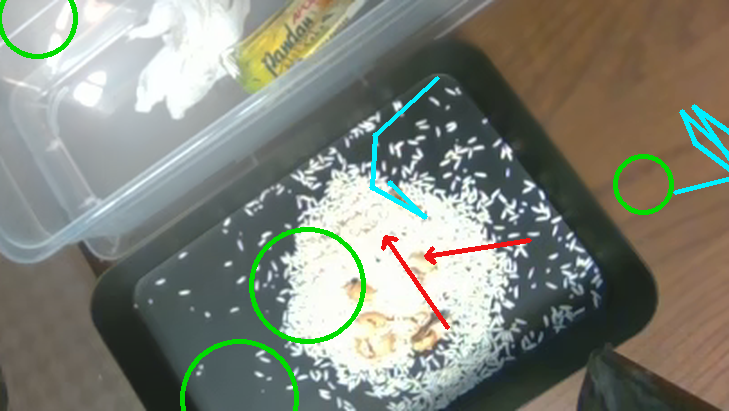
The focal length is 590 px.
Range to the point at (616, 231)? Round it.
about 14 inches
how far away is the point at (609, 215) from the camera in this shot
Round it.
about 14 inches
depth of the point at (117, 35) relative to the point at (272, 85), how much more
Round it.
about 3 inches
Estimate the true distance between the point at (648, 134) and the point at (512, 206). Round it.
about 3 inches
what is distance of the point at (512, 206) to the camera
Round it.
about 14 inches
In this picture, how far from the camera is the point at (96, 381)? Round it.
about 14 inches
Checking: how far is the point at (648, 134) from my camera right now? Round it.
about 14 inches
